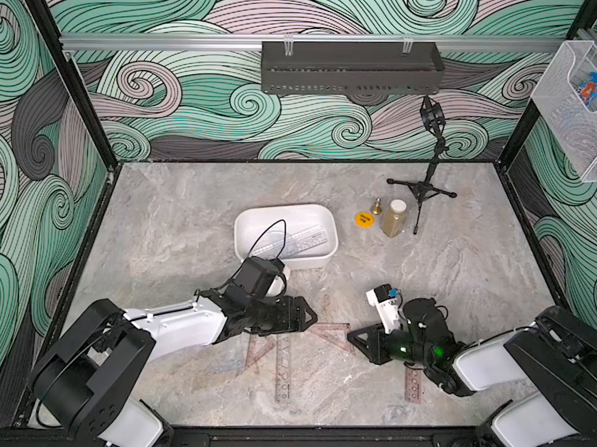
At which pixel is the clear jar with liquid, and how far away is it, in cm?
(394, 220), 100.5 cm
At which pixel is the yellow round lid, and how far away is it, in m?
(362, 219), 1.099 m
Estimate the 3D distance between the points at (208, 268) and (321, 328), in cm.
30.6
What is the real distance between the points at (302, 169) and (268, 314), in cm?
54.9
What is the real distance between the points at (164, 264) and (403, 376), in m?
0.60
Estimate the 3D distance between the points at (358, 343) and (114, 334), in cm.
52.6
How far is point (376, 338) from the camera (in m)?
0.79
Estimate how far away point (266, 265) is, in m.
0.74
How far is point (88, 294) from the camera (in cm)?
96.4
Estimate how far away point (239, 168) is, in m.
1.23
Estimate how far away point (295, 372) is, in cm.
84.8
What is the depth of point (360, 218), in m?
1.10
